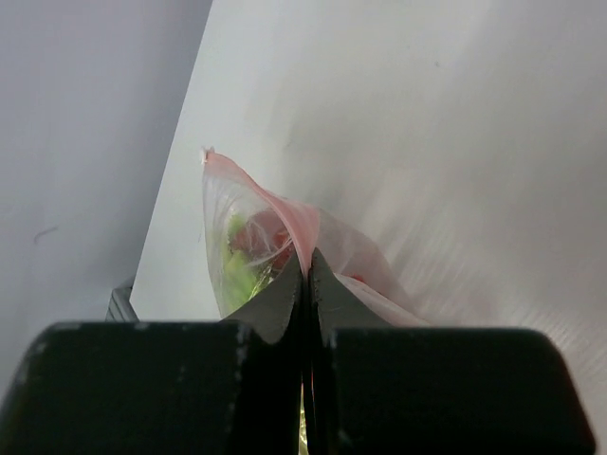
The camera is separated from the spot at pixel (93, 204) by 52.8cm.
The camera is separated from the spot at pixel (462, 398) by 3.1cm.
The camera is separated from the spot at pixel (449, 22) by 23.0cm.
